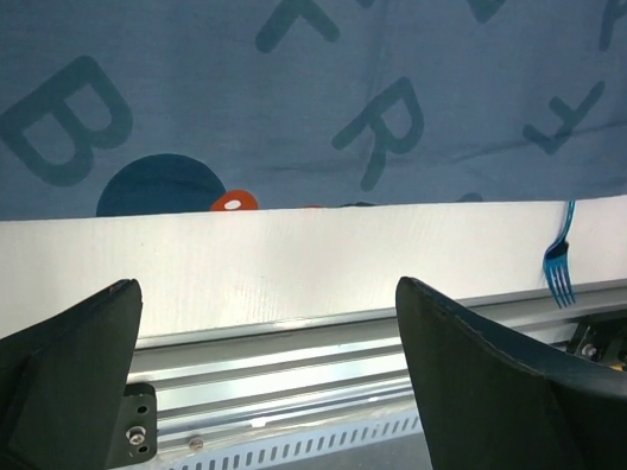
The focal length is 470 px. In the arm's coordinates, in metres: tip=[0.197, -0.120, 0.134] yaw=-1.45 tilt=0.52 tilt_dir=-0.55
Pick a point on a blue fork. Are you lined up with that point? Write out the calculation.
Blue fork: at (555, 260)
Spot straight below the gripper: (194, 169)
Error right in the picture ≈ 0.303 m
Error up in the picture ≈ -0.122 m
Picture right, in the arm's axes = (cos(yaw), sin(yaw)) = (cos(-1.45), sin(-1.45)) = (0.121, -0.993)
Picture up, in the arm's axes = (-sin(yaw), cos(yaw)) = (0.993, 0.121)
Move = error right × picture right + error up × picture up = 0.303 × (0.121, -0.993) + (-0.122) × (0.993, 0.121) = (-0.084, -0.316) m
New position = tip + move = (0.197, -0.120) + (-0.084, -0.316) = (0.113, -0.436) m
Distance to move = √((-0.084)² + (-0.316)²) = 0.327 m
Lined up (within 0.02 m)? 0.327 ≥ 0.02, so no
